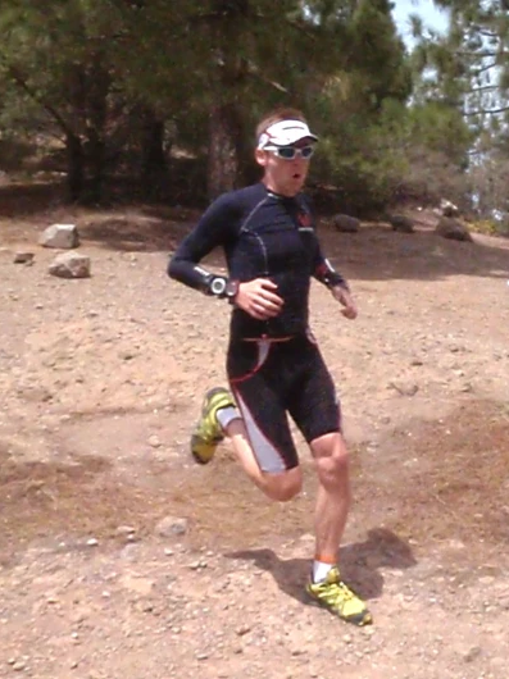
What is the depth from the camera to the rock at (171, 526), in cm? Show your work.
Opposite edges: (155, 526), (188, 529)
True span across the line of sight ≈ 12.8 cm
Span in the image = √((188 - 155)² + (529 - 526)²) = 33 px
Focal length ≈ 1170 px
Depth = focal length · true span / span in the image = 1170 · 12.8 / 33 = 453.8 cm
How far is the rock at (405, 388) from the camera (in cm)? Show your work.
Opposite edges: (388, 386), (419, 388)
True span across the line of sight ≈ 16.7 cm
Span in the image = √((419 - 388)² + (388 - 386)²) = 31 px
Depth = focal length · true span / span in the image = 1170 · 16.7 / 31 = 630.3 cm
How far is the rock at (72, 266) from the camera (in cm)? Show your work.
Opposite edges: (48, 267), (91, 266)
True span across the line of sight ≈ 31.5 cm
Span in the image = √((91 - 48)² + (267 - 266)²) = 43 px
Depth = focal length · true span / span in the image = 1170 · 31.5 / 43 = 857.1 cm
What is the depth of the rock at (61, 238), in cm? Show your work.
Opposite edges: (38, 238), (79, 238)
True span across the line of sight ≈ 35.4 cm
Span in the image = 79 - 38 = 41 px
Depth = focal length · true span / span in the image = 1170 · 35.4 / 41 = 1010.2 cm
